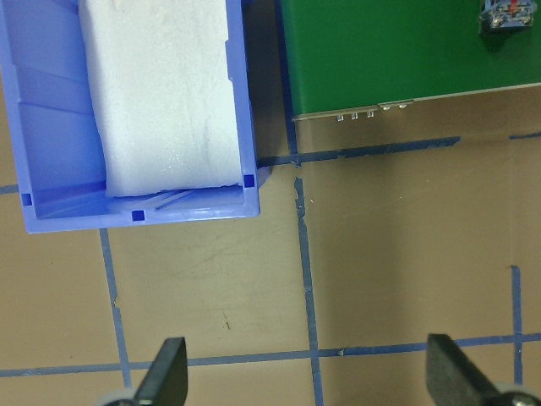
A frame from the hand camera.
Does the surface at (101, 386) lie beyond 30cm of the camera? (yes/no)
yes

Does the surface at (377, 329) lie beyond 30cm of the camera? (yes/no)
yes

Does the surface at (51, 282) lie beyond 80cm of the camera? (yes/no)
no

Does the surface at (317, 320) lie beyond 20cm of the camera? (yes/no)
yes

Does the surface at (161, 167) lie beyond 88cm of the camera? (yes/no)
no

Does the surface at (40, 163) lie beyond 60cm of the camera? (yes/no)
no

